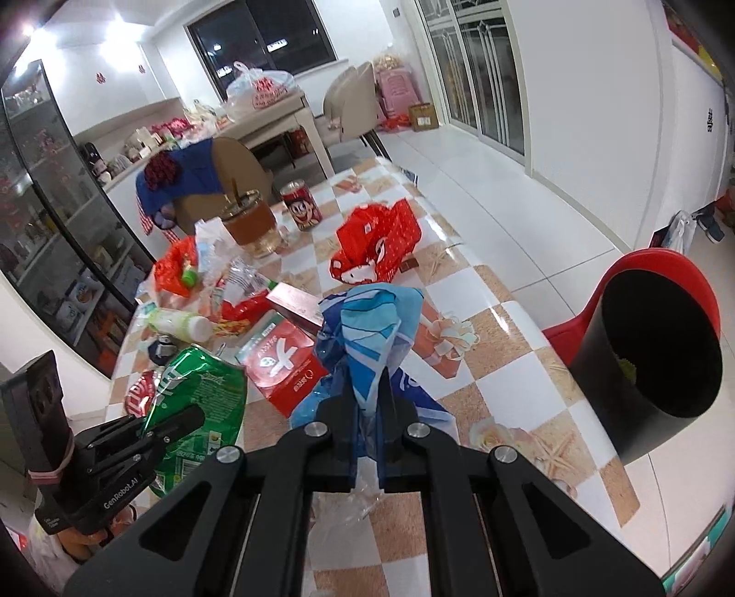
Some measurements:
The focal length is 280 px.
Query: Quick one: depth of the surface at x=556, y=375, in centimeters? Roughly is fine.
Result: 21 cm
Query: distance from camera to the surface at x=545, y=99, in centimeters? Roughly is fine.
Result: 87 cm
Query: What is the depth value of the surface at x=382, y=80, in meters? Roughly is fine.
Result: 2.22 m
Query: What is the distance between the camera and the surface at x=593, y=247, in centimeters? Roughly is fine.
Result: 91 cm
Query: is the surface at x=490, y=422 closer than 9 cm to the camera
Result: no
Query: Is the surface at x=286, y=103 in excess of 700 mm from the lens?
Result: yes
